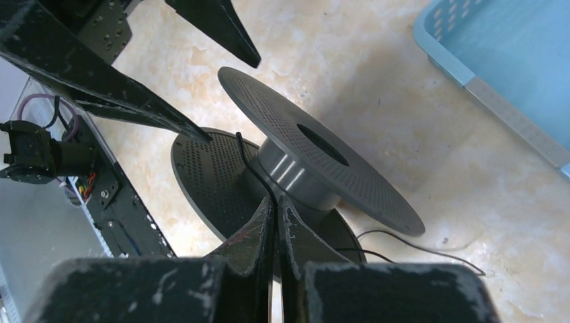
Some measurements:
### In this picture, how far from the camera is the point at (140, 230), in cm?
48.1cm

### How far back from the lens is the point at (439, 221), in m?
0.290m

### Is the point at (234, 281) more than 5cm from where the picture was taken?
no

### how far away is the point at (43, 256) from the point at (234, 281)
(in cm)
78.2cm

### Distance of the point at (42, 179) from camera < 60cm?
yes

